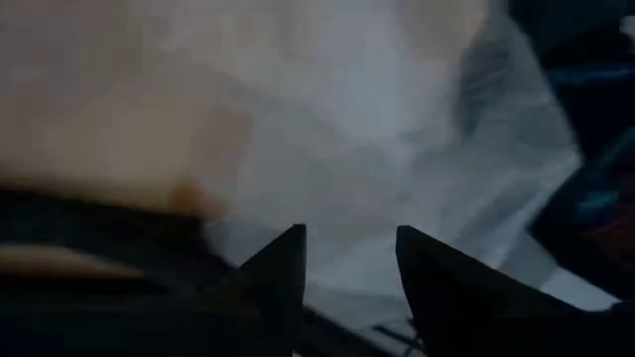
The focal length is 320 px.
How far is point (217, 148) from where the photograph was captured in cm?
22.3

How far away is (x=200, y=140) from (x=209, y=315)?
194 mm

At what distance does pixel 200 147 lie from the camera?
214 mm

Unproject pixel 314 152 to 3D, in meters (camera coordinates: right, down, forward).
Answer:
(-0.005, -0.024, 0.267)

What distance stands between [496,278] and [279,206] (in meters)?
0.207

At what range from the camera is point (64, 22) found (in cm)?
15.2

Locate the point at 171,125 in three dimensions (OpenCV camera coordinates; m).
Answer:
(-0.092, -0.035, 0.197)

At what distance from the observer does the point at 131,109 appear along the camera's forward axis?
181mm

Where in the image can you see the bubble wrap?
(397, 149)

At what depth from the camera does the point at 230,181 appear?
0.779 feet

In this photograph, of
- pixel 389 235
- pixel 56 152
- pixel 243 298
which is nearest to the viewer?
pixel 243 298

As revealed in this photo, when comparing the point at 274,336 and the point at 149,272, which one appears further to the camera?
the point at 149,272

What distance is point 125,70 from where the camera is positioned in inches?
6.81

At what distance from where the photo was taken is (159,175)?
20.2 cm

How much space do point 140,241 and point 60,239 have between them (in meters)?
0.038

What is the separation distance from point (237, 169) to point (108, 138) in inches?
3.32

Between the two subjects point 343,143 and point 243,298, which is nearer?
point 243,298

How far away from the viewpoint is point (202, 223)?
22.7 centimetres
